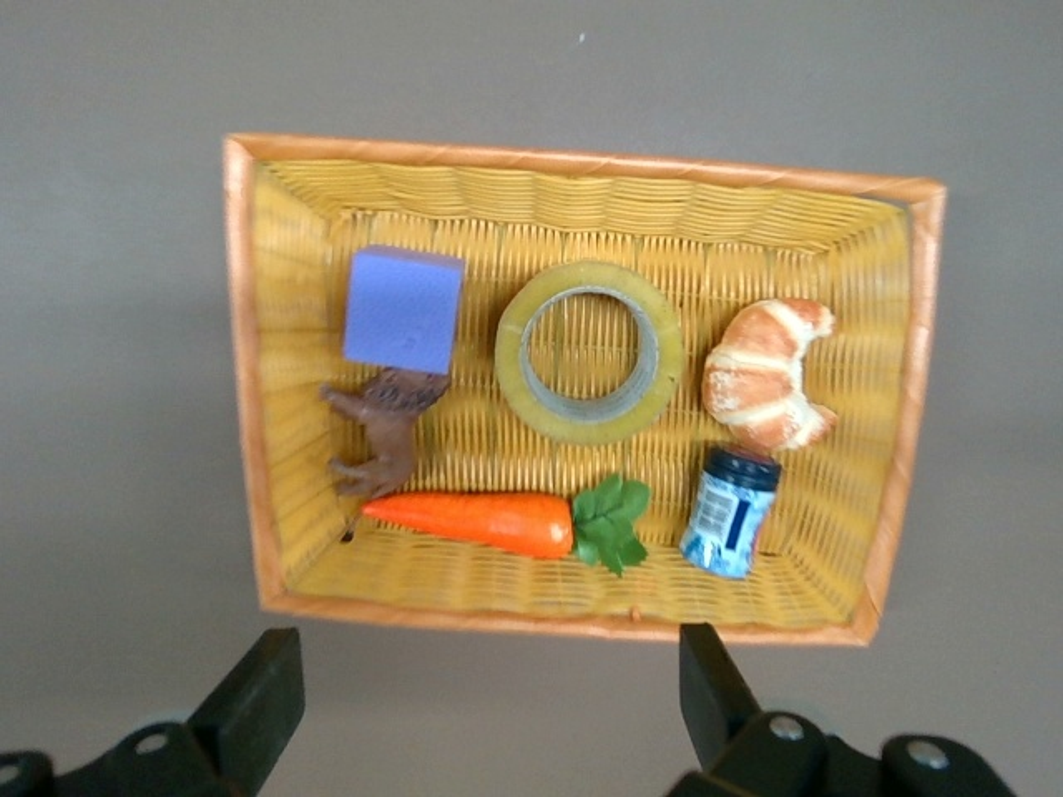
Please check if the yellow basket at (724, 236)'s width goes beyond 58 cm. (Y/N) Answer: N
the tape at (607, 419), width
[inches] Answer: about 4.3 in
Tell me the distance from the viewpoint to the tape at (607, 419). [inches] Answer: about 15.4 in
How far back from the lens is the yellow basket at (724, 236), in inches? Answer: about 15.8 in
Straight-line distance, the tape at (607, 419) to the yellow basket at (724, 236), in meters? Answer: about 0.137 m
